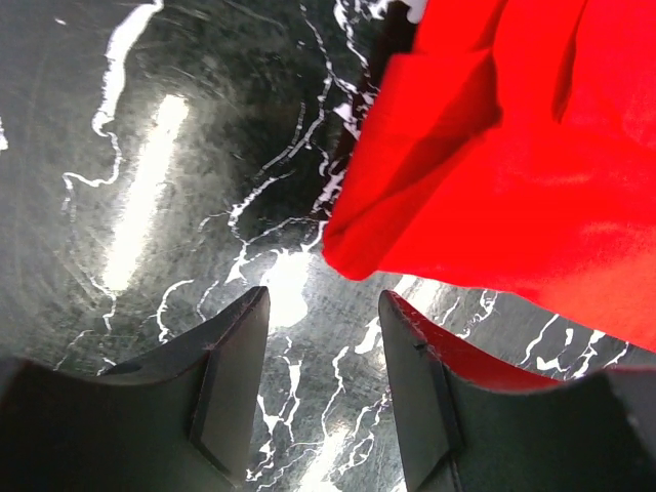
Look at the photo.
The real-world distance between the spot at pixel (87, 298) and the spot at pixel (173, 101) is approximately 4 inches.
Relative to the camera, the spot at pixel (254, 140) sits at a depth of 6 inches.
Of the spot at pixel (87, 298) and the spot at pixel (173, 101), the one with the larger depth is the spot at pixel (87, 298).
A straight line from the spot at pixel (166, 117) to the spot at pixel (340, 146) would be 3 inches long.
